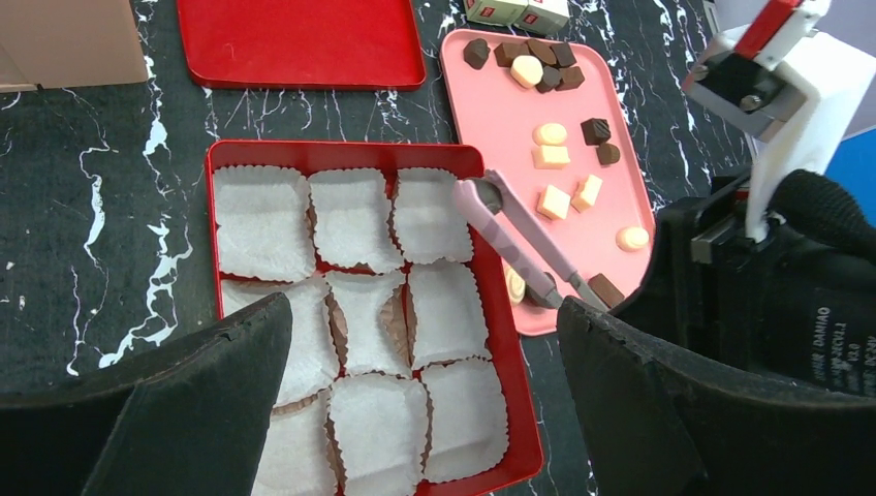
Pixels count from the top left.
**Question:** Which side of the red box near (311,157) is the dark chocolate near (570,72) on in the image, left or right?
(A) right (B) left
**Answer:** A

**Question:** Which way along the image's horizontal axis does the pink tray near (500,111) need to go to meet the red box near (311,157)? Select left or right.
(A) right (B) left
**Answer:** B

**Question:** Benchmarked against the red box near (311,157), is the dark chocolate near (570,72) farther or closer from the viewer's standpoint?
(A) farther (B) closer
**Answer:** A

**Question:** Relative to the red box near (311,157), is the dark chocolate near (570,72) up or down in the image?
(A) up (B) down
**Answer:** A

